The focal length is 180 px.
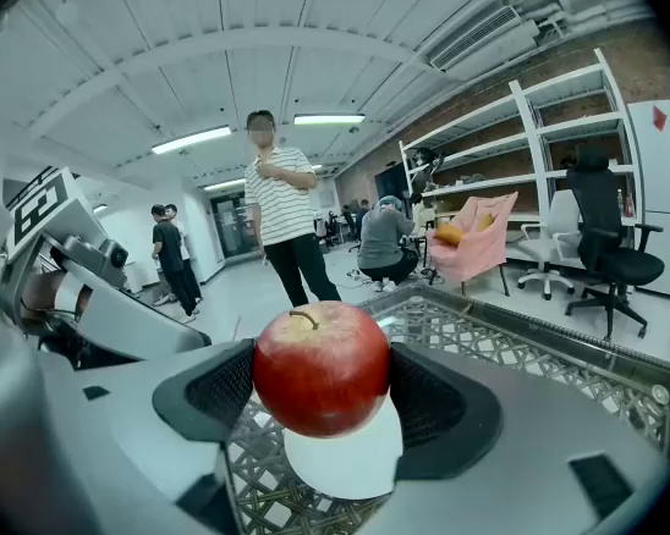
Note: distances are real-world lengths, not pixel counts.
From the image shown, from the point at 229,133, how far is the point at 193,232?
9.173 ft

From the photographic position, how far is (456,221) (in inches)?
69.05

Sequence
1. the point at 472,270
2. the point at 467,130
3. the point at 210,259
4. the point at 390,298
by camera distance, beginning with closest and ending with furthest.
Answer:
the point at 390,298 < the point at 472,270 < the point at 467,130 < the point at 210,259

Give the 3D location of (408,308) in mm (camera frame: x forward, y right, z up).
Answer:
(407, 168, -94)

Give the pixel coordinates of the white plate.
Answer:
(353,461)

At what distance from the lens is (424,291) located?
452 mm

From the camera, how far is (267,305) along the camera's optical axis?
2395 millimetres

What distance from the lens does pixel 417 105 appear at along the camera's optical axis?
8.980 ft

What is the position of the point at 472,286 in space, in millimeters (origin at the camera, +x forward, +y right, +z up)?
(1687, 1410, -211)

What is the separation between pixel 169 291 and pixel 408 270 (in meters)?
4.836

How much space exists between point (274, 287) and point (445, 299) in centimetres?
297.1

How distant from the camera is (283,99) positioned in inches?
82.72

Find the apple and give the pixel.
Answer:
(322, 367)

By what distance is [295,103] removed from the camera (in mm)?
2282

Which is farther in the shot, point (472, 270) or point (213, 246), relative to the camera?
point (213, 246)

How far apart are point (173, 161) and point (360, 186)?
5.033m

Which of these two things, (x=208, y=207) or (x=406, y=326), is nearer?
(x=406, y=326)

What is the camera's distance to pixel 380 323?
38.3 cm

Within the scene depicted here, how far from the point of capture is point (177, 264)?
2.042m
